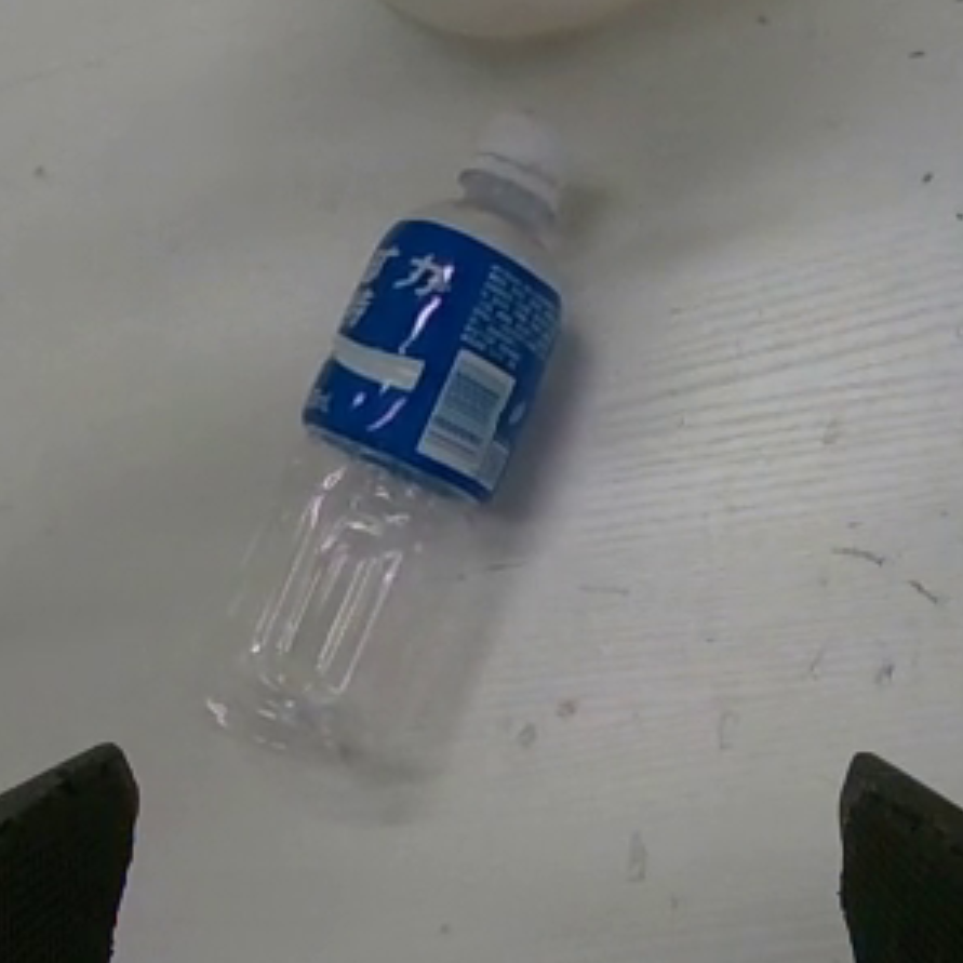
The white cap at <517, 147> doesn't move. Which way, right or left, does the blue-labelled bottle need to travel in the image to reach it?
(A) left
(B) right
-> (B)
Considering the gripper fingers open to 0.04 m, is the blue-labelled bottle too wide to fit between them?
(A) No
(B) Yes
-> (B)
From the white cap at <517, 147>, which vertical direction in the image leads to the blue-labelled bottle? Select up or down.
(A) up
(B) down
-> (B)
